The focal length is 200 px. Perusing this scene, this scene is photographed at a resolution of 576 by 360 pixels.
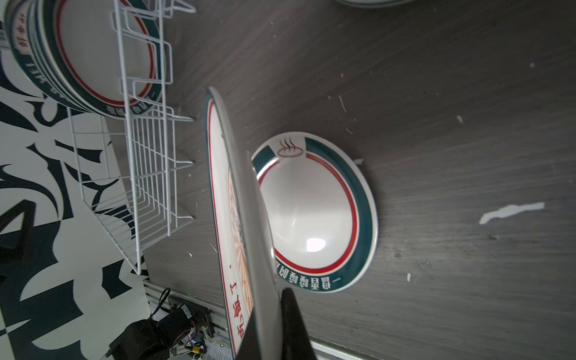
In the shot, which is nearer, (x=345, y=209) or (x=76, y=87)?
(x=345, y=209)

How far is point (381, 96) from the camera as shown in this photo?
0.618 ft

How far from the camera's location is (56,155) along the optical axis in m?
0.554

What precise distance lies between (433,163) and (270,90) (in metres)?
0.185

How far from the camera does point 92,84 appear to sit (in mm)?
264

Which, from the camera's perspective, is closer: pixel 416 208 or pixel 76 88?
pixel 416 208

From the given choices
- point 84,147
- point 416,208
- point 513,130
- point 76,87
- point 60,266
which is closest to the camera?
point 513,130

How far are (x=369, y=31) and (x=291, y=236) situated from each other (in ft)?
0.677

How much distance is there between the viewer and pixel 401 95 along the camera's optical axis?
0.591 ft

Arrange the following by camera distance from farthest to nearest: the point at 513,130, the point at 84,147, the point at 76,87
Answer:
the point at 84,147 > the point at 76,87 > the point at 513,130

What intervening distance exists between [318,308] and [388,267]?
0.114 meters

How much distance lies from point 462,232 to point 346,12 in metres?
0.204

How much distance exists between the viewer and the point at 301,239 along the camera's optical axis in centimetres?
23.8

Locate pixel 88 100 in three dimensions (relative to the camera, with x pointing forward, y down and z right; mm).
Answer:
(264, -102, -274)

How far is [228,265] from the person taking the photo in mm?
152

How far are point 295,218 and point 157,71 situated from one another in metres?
0.332

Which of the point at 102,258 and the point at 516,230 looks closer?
the point at 516,230

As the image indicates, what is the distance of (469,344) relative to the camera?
18.3 cm

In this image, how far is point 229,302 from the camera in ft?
0.504

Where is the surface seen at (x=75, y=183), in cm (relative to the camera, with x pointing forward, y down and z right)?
(58.0, 1.0, -64.6)

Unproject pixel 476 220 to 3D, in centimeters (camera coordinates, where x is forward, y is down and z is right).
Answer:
(16.7, 2.9, 14.6)

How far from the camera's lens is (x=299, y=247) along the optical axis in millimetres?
242

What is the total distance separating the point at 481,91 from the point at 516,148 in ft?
0.141
